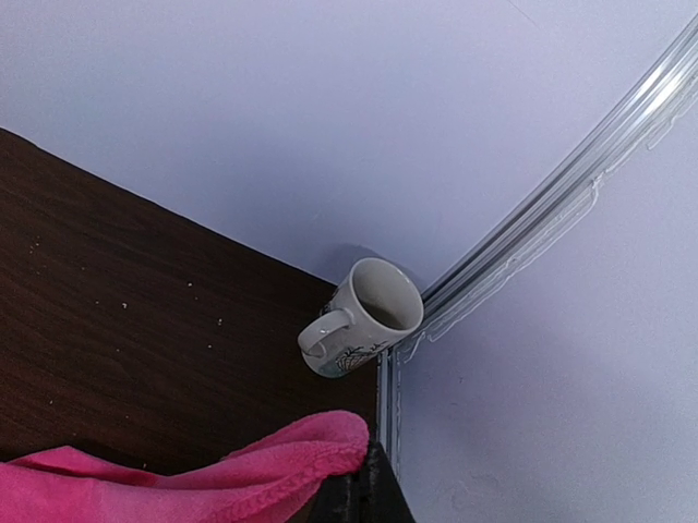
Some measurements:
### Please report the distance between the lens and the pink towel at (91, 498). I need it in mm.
Approx. 193 mm.

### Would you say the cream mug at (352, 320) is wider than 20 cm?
Nope.

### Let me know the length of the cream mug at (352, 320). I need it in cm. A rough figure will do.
Approx. 16 cm.

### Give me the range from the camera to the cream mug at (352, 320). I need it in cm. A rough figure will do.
Approx. 35 cm.

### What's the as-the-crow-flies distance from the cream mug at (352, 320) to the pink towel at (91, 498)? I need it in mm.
Approx. 286 mm.

